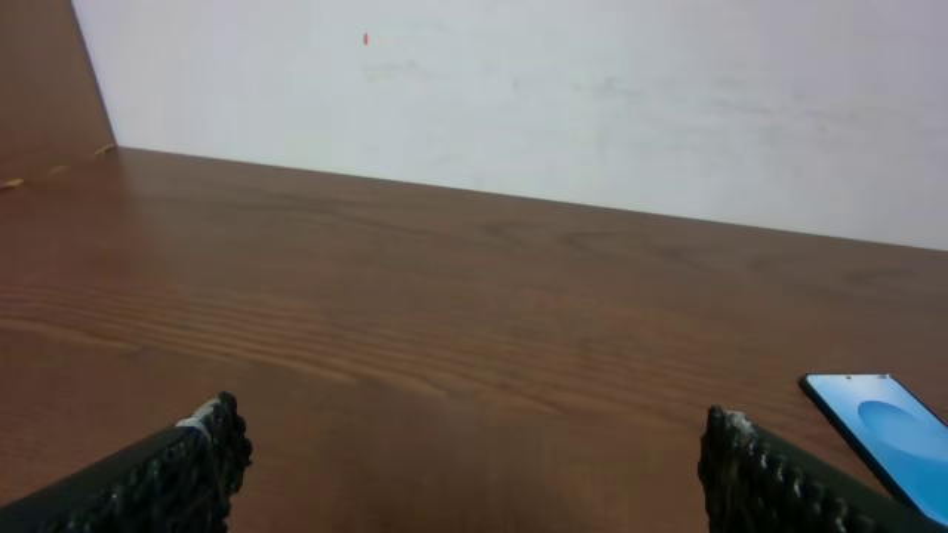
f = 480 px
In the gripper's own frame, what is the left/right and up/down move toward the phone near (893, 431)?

Right 11.0 in, down 6.6 in

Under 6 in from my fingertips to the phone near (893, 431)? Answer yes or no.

No

